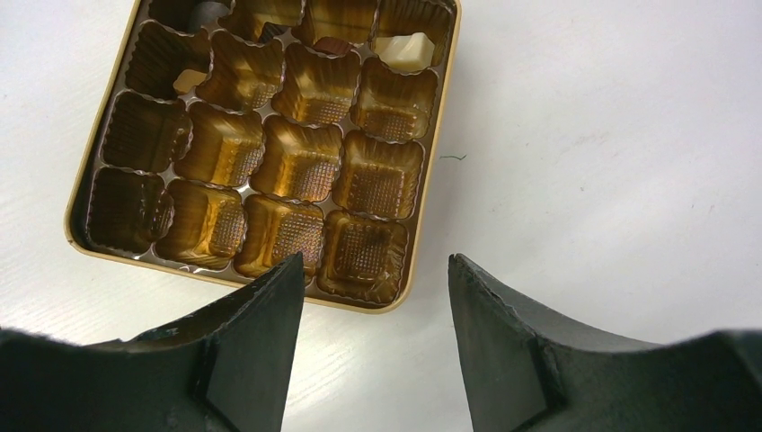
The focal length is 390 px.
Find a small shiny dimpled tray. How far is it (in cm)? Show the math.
Pixel: (220, 107)
Opposite edges: (104, 98), (432, 160)
Size in the image = sqrt((432 - 104)**2 + (160 - 98)**2) = 334 px
Physical size ~ 17.8 cm
Depth = focal length * physical size / size in the image = 390 * 17.8 / 334 = 20.8 cm
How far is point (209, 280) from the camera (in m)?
0.188
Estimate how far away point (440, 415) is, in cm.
22.9
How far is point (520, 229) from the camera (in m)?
0.243
